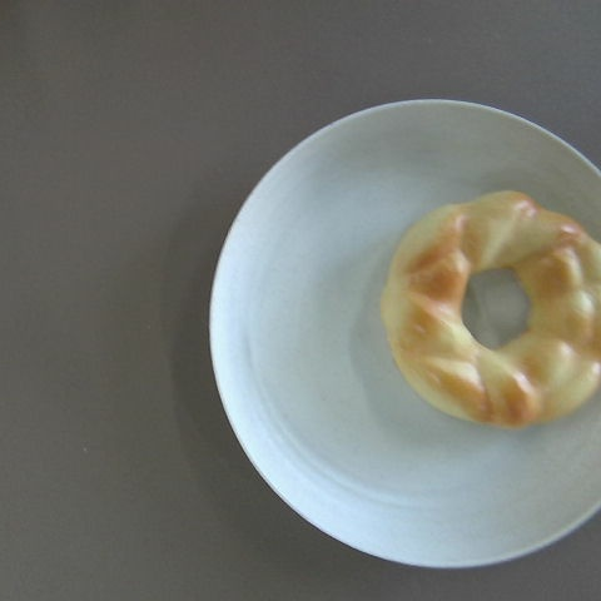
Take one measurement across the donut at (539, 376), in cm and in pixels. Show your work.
Actual span ~ 10.1 cm
Opposite edges: (453, 415), (545, 211)
Span in pixels = sqrt((545 - 453)**2 + (415 - 211)**2) = 224 px
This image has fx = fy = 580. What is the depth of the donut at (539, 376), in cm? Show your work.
Depth = focal length * actual span / span in pixels = 580 * 10.1 / 224 = 26.2 cm
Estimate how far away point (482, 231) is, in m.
0.26
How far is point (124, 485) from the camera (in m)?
0.28
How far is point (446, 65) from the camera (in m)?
0.29
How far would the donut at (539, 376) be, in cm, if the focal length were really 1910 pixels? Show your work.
Depth = focal length * actual span / span in pixels = 1910 * 10.1 / 224 = 86.1 cm
